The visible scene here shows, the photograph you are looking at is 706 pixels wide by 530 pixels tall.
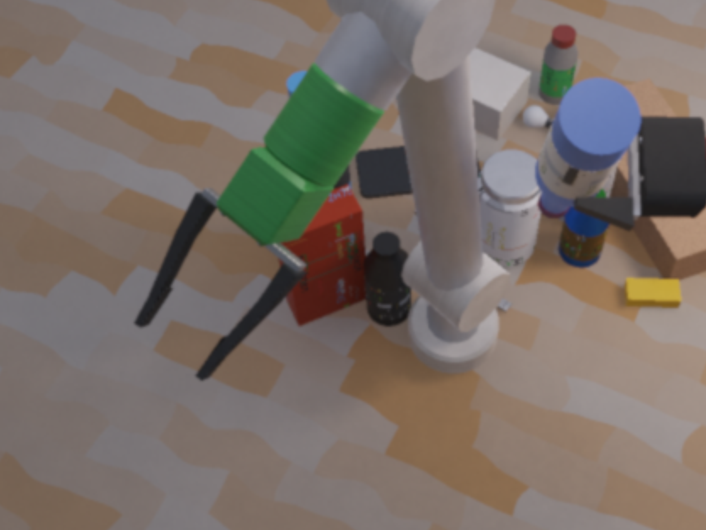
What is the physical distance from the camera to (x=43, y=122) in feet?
4.54

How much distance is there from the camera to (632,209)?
2.783ft

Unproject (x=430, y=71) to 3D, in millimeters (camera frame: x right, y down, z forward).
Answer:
(51, -127, 679)

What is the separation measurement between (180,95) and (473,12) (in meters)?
0.79

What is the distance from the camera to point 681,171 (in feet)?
2.75

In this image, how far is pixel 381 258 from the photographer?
109.2 cm

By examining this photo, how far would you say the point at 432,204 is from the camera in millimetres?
894

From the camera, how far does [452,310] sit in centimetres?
104.3

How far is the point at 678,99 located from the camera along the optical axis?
1353 millimetres

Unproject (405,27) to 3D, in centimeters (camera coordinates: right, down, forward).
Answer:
(3.3, -14.8, 64.4)

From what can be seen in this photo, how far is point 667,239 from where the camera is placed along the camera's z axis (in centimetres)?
116.9

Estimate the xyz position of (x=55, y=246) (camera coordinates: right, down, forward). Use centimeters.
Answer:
(-35.9, -2.3, 127.5)

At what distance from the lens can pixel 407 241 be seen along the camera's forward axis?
1.25m
